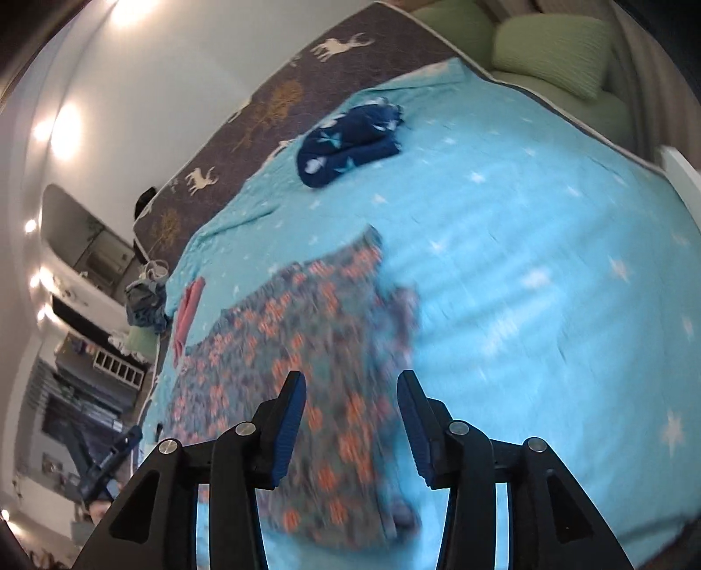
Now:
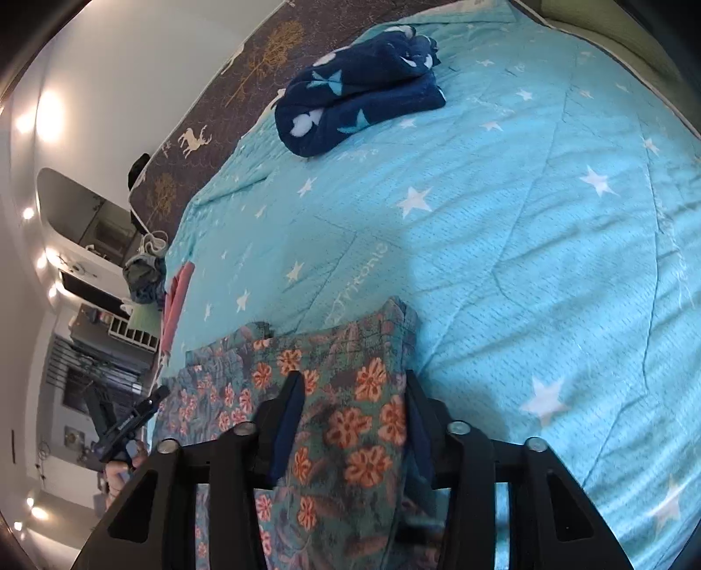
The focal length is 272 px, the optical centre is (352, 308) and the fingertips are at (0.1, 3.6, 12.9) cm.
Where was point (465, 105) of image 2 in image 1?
[412, 152]
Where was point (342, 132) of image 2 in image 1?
[337, 171]
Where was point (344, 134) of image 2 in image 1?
[338, 172]
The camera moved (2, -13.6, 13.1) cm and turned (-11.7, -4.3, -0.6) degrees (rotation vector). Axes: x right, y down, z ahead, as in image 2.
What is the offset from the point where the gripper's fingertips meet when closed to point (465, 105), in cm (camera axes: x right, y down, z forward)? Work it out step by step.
Match in image 1: (412, 152)
Lens distortion: too large to triangulate
Depth ≈ 19.3 cm
Right of the camera ≈ 11.1 cm
Down from the camera ≈ -19.9 cm
From the fingertips = (right, down, depth) - fingertips = (11.1, -19.9, 19.3) - (0.1, 3.6, 12.9) = (11.0, -23.5, 6.4) cm
Is that point where the fingertips would close? no
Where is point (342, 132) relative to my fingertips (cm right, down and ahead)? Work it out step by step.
Match in image 1: (337, 171)
Lens distortion: too large to triangulate
Depth ≈ 25.1 cm
Right of the camera ≈ -1.0 cm
Down from the camera ≈ -19.3 cm
From the fingertips = (right, down, depth) - fingertips = (-1.0, -19.3, 25.1) - (0.1, 3.6, 12.9) = (-1.1, -22.9, 12.2) cm
Is that point where the fingertips would close? no
